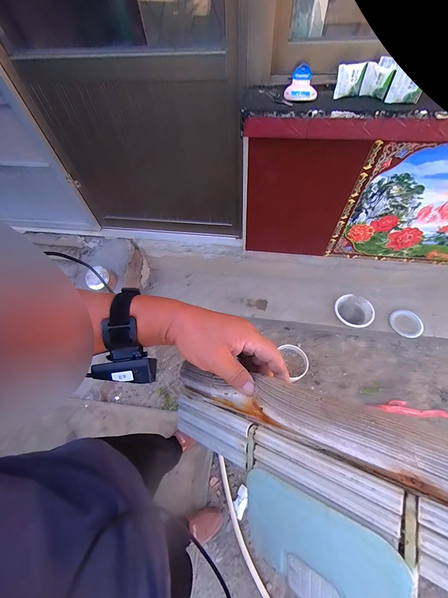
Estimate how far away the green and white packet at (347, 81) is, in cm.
65.0
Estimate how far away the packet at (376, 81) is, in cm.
63.9
